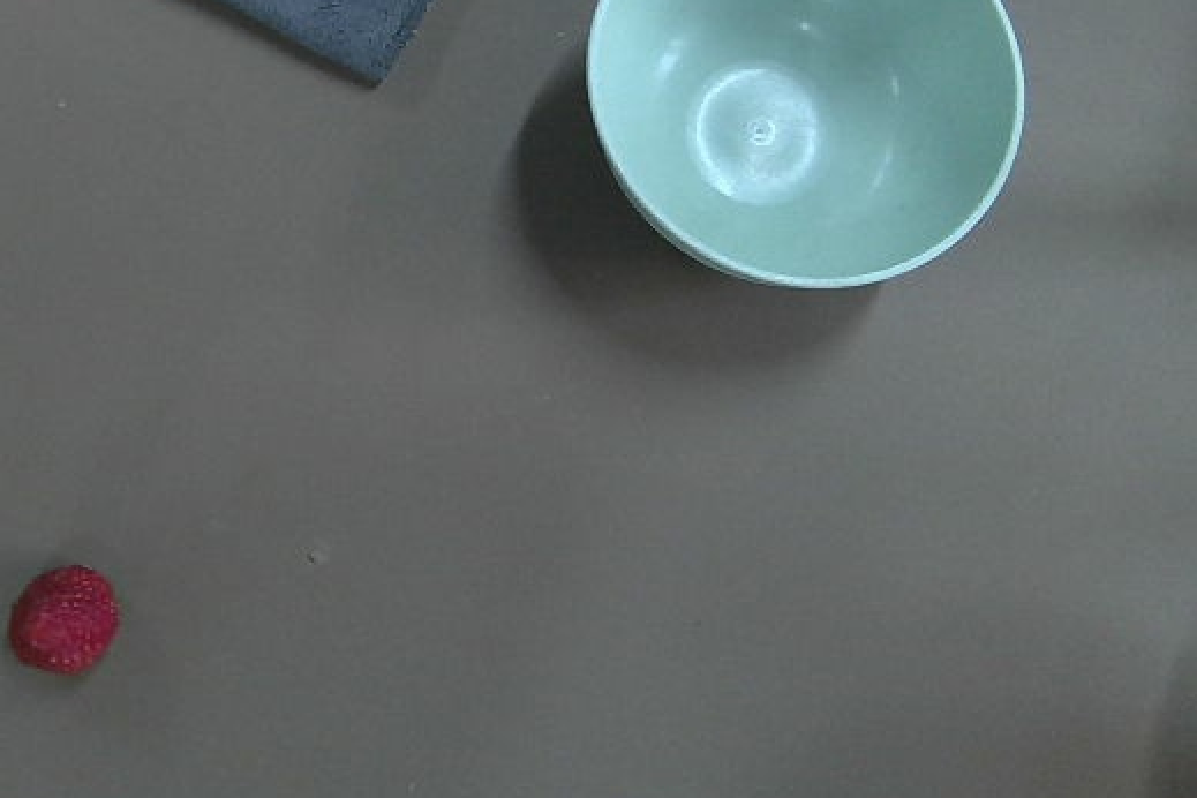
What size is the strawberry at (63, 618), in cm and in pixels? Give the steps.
True size ~ 3.2 cm
Opposite edges: (14, 602), (117, 636)
Apparent size = sqrt((117 - 14)**2 + (636 - 602)**2) = 108 px
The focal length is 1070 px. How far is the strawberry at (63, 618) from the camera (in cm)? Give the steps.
Distance = focal length * true size / apparent size = 1070 * 3.2 / 108 = 31.7 cm
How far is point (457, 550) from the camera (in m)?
0.350
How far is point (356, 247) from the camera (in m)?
0.371
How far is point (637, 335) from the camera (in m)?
0.367
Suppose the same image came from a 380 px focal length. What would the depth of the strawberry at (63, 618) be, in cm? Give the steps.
Distance = focal length * true size / apparent size = 380 * 3.2 / 108 = 11.3 cm
